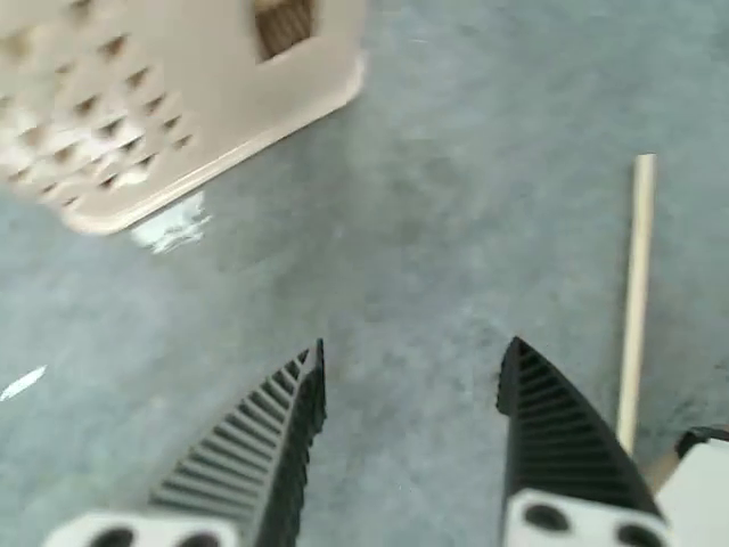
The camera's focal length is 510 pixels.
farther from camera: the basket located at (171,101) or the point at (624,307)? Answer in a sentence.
The point at (624,307), it's more distant.
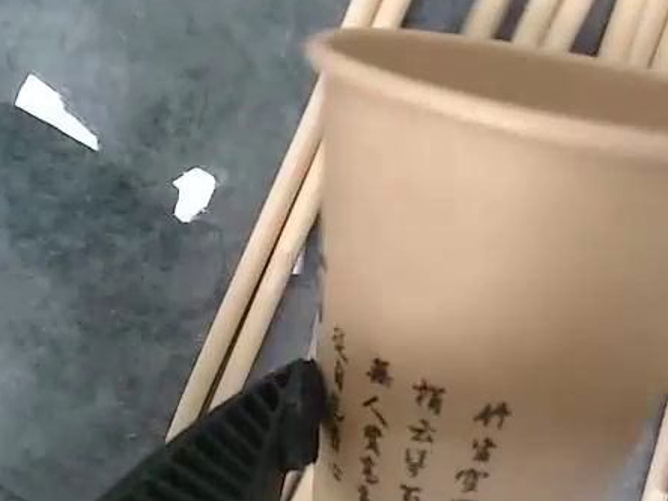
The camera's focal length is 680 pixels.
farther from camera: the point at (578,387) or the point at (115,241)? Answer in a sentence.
The point at (115,241), it's more distant.
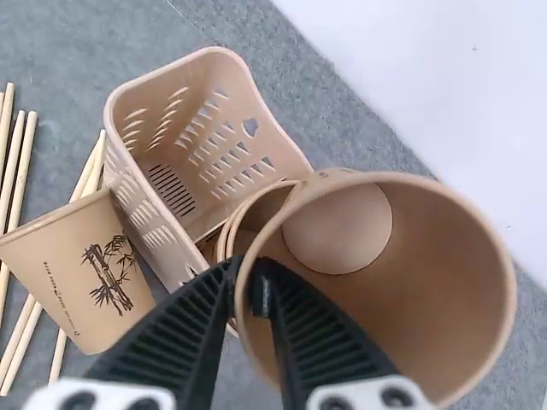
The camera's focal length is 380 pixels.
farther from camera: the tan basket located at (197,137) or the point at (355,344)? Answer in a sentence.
The tan basket located at (197,137), it's more distant.
